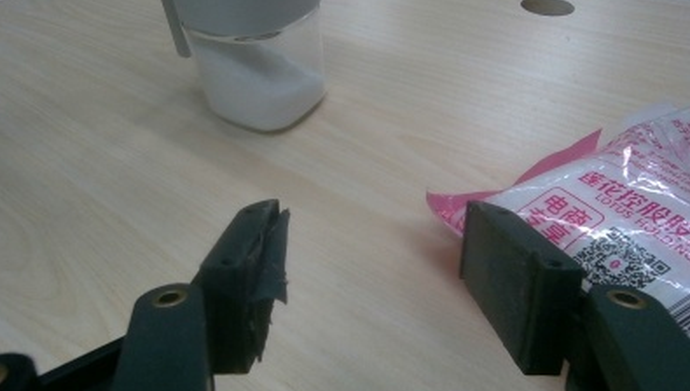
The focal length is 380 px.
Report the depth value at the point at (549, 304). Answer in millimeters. Around 70 millimeters.
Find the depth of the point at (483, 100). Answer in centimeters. It's about 27.4 centimeters away.
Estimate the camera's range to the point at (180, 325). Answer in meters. Somewhere near 0.059 meters.
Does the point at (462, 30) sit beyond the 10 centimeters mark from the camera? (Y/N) Y
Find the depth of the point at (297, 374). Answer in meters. The camera is 0.149 meters from the point at (297, 374).
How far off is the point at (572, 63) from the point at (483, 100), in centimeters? I get 9.6 centimeters.
